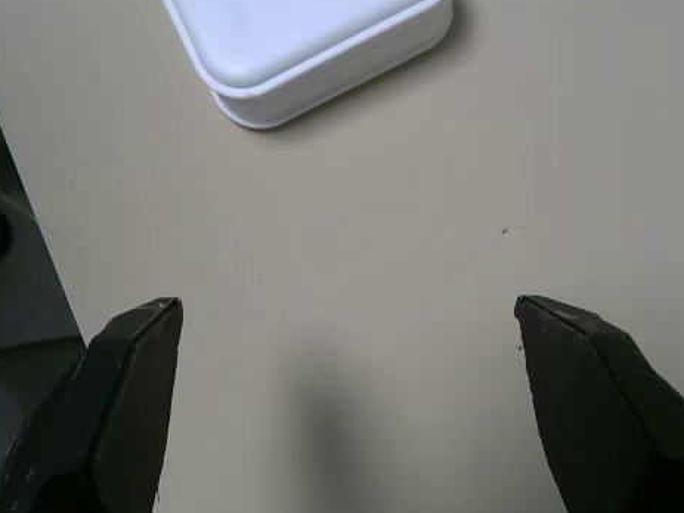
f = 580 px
Question: What distance is the surface at (579, 58) from the camera at in centimeters? Round it. Digits only.
Answer: 19

Question: Say the depth of the surface at (529, 336). [centimeters] Round it. Digits only.
Answer: 12

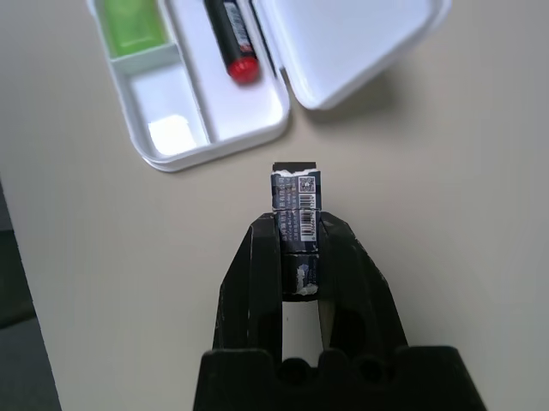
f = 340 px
Question: What distance is the surface at (290, 257) from the camera at in centimeters? Round it. Digits only.
Answer: 11

Question: Say the depth of the surface at (506, 38). [centimeters] Round it. Digits only.
Answer: 21

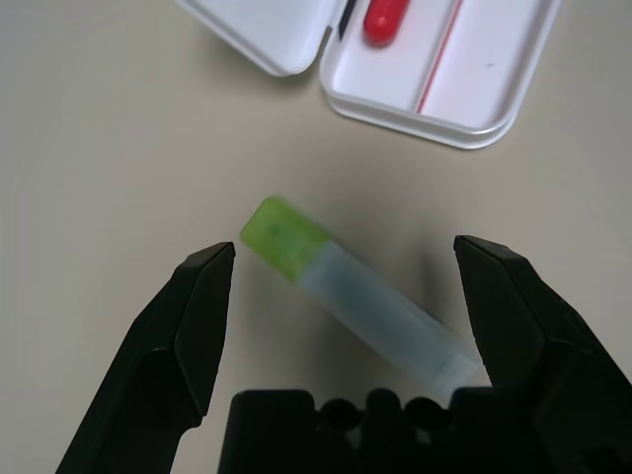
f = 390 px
Question: What distance is the stick at (346, 295) from the camera at in centimeters? Round it. Digits only.
Answer: 16

Question: Say the depth of the surface at (569, 197). [centimeters] Round it. Digits only.
Answer: 16

